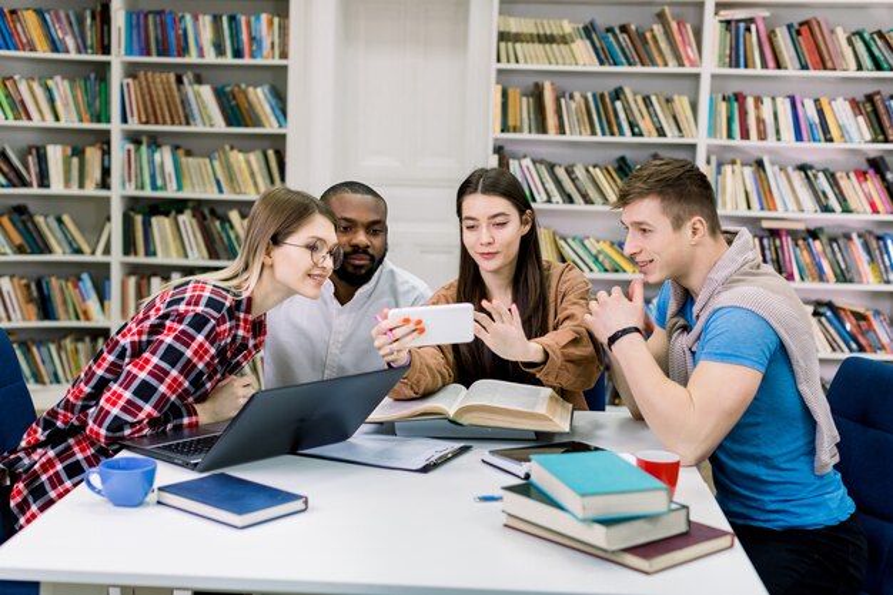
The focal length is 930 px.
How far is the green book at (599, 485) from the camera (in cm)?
123.3
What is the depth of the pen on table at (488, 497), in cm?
146.9
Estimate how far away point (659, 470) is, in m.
1.501
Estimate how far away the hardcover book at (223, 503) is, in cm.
137.9
